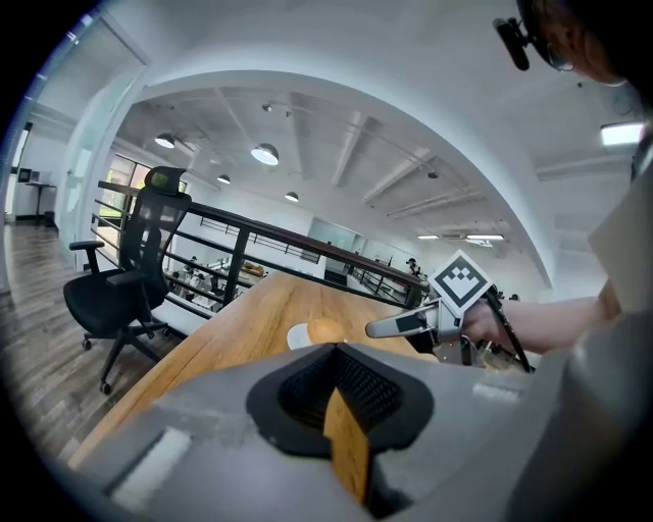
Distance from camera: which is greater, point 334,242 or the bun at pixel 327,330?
Point 334,242.
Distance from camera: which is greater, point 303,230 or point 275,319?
Point 303,230.
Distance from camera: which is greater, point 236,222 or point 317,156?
Point 317,156.
